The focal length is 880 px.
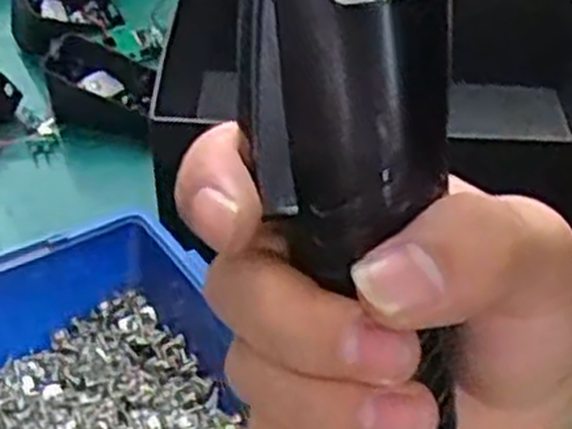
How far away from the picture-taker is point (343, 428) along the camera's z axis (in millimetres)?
184

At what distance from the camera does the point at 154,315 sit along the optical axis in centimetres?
36.8

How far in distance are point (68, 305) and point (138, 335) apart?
31mm

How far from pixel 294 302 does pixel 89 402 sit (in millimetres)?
192

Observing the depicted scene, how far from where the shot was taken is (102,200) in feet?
1.607

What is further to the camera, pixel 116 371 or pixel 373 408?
pixel 116 371

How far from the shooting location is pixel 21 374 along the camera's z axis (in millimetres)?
354

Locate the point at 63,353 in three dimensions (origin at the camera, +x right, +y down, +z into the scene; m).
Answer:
(-0.090, 0.057, 0.361)

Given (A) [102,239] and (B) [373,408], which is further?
(A) [102,239]

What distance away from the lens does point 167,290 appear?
374 millimetres

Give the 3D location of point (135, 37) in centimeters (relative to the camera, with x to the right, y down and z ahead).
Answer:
(-9.7, -11.5, 58.0)

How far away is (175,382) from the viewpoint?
1.145ft

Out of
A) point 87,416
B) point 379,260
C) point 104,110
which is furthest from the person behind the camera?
point 104,110

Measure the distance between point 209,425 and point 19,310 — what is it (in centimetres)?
9.0

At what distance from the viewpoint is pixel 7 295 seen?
0.346 metres

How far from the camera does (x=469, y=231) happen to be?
0.169 meters

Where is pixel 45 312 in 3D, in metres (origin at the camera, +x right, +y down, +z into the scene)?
(-0.097, 0.040, 0.358)

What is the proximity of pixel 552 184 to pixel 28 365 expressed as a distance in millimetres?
235

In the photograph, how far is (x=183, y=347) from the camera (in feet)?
1.174

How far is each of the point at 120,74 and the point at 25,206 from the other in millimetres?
99

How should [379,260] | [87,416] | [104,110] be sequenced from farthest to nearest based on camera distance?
[104,110]
[87,416]
[379,260]

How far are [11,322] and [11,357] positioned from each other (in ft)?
0.050

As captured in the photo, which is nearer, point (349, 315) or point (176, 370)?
point (349, 315)
